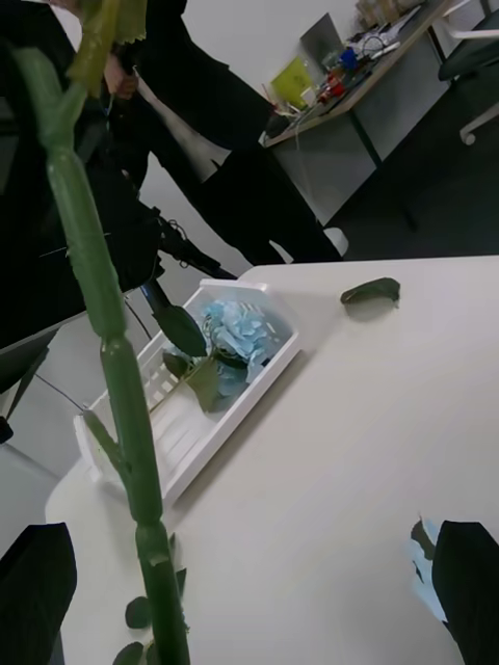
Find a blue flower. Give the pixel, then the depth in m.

column 240, row 324, 0.6 meters

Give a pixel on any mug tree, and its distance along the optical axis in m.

I don't see any mug tree in this image.

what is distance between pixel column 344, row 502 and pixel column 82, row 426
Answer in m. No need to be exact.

Pixel column 344, row 502 and pixel column 82, row 426 sit about 0.5 meters from each other.

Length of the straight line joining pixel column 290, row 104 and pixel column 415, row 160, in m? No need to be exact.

Straight-line distance, pixel column 290, row 104 to pixel column 415, row 160: 0.9 meters.

